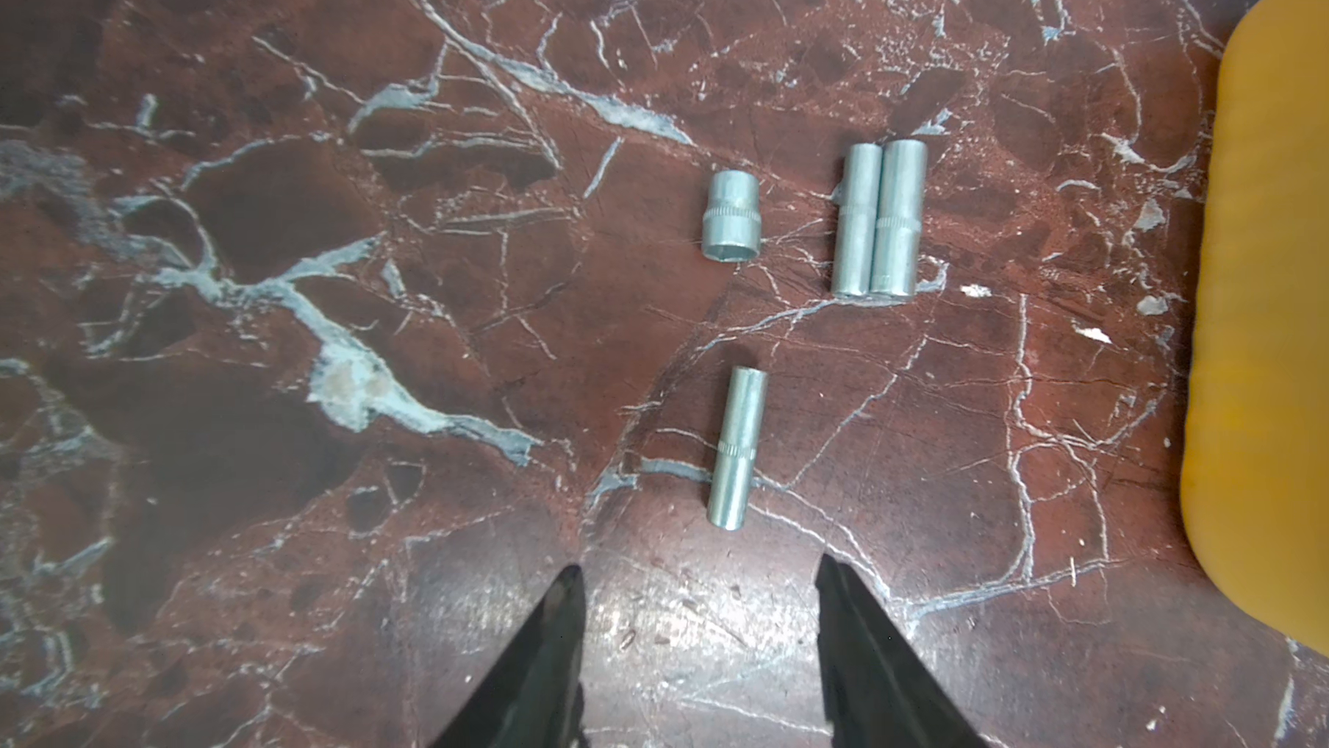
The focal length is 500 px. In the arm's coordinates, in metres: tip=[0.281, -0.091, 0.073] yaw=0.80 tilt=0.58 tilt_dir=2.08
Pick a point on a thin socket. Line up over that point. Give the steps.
Thin socket: at (737, 446)
Spot straight below the gripper: (668, 493)
Offset right in the image ≈ 0.020 m
Offset up in the image ≈ 0.015 m
Image right, in the arm's axes = (cos(yaw), sin(yaw)) = (cos(0.80), sin(0.80)) = (0.697, 0.717)
Image up, in the arm's axes = (-sin(yaw), cos(yaw)) = (-0.717, 0.697)
Move = offset right × image right + offset up × image up = 0.020 × (0.697, 0.717) + 0.015 × (-0.717, 0.697) = (0.003, 0.025) m
Target = tip + move = (0.281, -0.091) + (0.003, 0.025) = (0.284, -0.066) m
Length of the move = √(0.003² + 0.025²) = 0.025 m
Lined up before the move (within 0.02 m)? 0.025 ≥ 0.02, so no
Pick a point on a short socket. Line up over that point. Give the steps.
Short socket: at (732, 209)
Spot straight below the gripper: (668, 493)
Offset right in the image ≈ 0.017 m
Offset up in the image ≈ 0.080 m
Image right, in the arm's axes = (cos(yaw), sin(yaw)) = (cos(0.80), sin(0.80)) = (0.697, 0.717)
Image up, in the arm's axes = (-sin(yaw), cos(yaw)) = (-0.717, 0.697)
Move = offset right × image right + offset up × image up = 0.017 × (0.697, 0.717) + 0.080 × (-0.717, 0.697) = (-0.046, 0.068) m
Target = tip + move = (0.281, -0.091) + (-0.046, 0.068) = (0.235, -0.023) m
Length of the move = √((-0.046)² + 0.068²) = 0.082 m
Lined up before the move (within 0.02 m)? 0.082 ≥ 0.02, so no
